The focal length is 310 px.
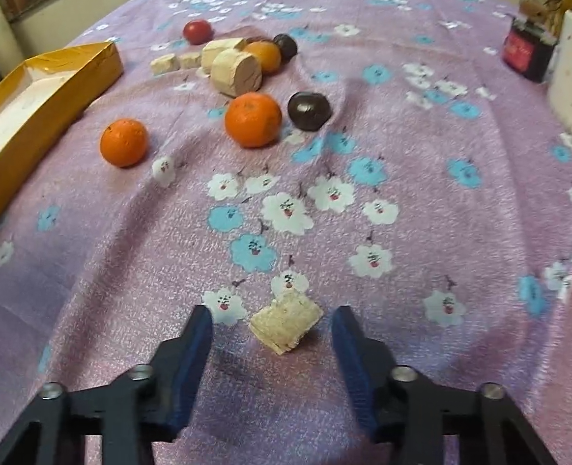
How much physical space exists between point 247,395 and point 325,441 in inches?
1.47

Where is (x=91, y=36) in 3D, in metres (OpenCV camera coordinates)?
(-0.351, -0.362, 0.408)

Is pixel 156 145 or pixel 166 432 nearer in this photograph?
pixel 166 432

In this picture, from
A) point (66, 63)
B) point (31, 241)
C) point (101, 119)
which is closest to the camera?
point (31, 241)

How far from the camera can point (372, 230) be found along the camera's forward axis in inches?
6.05

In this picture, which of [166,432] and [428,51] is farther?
[428,51]

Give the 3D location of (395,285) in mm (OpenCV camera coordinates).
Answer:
(51, 24, 137)

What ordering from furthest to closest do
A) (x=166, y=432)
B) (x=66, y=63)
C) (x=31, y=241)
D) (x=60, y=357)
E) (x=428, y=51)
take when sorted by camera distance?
(x=66, y=63), (x=428, y=51), (x=31, y=241), (x=60, y=357), (x=166, y=432)

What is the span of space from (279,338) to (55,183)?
214mm

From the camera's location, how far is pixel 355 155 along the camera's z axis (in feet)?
0.594

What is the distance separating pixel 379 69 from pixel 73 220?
26.6 centimetres

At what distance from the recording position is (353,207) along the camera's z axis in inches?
6.39

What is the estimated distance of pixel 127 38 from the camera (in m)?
0.359

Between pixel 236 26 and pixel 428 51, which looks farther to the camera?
pixel 236 26

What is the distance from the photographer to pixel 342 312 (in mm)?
111

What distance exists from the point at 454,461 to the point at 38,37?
91.36 inches

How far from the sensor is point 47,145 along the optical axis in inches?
8.66

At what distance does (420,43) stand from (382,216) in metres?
0.240

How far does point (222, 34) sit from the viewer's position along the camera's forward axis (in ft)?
0.964

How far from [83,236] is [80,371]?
8.6cm

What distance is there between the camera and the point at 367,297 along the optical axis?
0.136 m

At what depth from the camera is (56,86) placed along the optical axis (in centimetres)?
29.9

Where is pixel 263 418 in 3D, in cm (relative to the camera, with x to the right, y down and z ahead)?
(-0.8, 7.4, 10.9)
